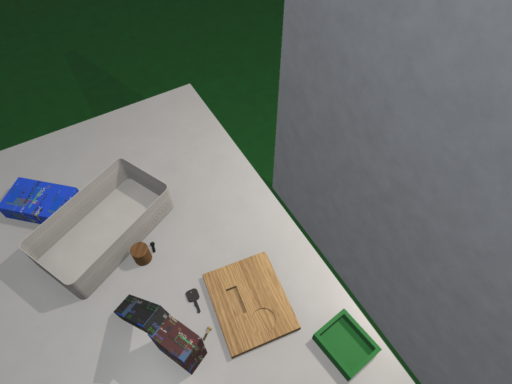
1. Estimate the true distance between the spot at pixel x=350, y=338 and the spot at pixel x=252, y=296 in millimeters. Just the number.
197
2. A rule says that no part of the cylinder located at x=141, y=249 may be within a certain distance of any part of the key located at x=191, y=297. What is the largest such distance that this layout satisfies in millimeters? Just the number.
107
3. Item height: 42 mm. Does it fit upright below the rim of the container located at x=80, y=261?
yep
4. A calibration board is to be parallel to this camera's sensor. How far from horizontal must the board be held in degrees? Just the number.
36
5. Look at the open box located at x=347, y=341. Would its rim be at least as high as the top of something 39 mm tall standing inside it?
nope
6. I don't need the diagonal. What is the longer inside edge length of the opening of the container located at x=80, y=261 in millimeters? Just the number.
273
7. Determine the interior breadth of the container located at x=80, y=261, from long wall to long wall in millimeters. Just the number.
149
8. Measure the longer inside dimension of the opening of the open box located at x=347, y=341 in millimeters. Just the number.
79
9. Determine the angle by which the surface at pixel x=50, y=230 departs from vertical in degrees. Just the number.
0
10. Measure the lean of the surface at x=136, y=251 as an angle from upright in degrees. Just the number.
90
